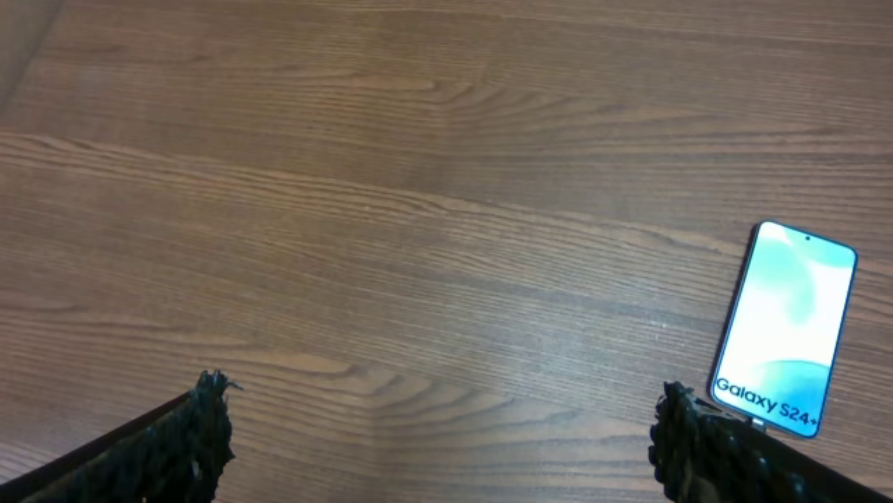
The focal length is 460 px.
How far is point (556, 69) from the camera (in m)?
0.447
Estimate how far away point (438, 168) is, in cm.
42.5
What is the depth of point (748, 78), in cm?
42.5
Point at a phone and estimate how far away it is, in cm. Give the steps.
Position in the image: (796, 287)
Endpoints: (761, 420), (811, 233)
Span in the image = sqrt((811 - 761)^2 + (420 - 233)^2) = 194 px
True span: about 15.6 cm
Distance = focal length * true span / span in the image = 460 * 15.6 / 194 = 37.0 cm
